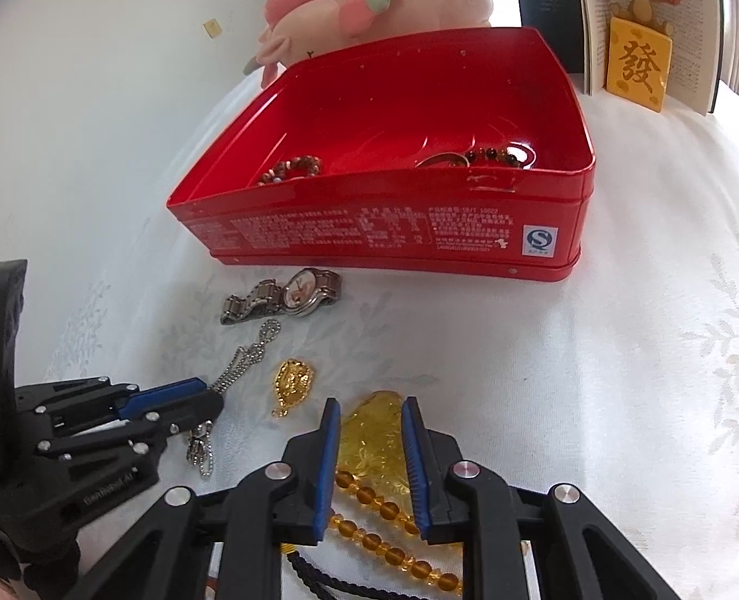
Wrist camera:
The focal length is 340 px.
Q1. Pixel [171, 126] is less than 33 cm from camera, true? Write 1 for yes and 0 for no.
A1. 0

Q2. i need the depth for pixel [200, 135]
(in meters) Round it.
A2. 0.47 m

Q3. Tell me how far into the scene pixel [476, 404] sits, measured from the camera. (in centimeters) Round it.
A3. 13 cm

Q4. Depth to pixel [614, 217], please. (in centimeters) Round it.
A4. 15 cm

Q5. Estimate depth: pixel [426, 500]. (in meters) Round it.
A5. 0.07 m

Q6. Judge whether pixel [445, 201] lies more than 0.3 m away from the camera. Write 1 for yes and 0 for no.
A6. 0

